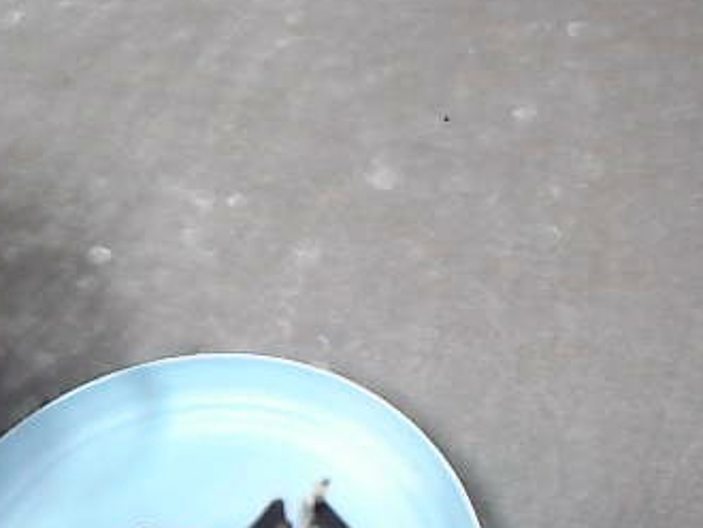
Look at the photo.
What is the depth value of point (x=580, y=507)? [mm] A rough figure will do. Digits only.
351
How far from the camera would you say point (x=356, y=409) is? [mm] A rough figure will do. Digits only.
363
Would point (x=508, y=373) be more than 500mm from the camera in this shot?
Nope.
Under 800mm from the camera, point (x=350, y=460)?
Yep.
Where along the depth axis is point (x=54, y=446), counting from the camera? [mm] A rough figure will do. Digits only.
362
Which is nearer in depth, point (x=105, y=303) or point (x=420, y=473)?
point (x=420, y=473)
